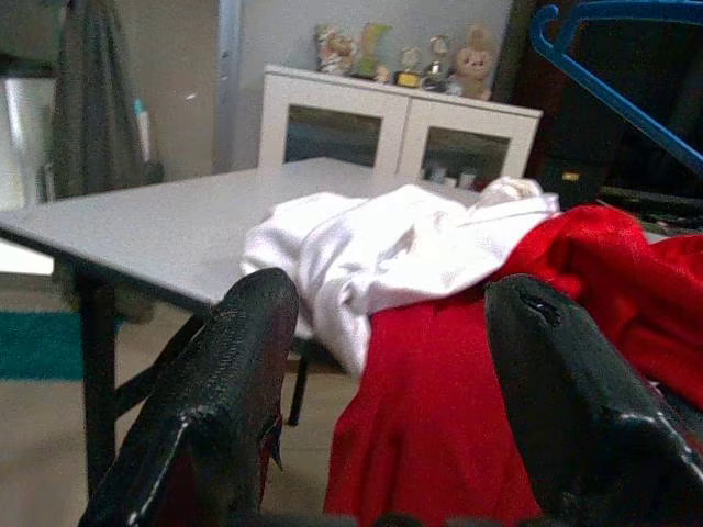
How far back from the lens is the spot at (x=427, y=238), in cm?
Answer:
About 31.5 cm.
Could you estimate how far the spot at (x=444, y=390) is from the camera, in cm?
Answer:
About 24.3 cm.
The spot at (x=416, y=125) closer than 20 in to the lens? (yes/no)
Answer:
No.
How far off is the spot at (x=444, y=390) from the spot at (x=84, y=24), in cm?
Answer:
About 144.5 cm.
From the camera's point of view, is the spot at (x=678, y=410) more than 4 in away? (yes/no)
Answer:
Yes.
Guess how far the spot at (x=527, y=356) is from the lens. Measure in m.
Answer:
About 0.078 m.
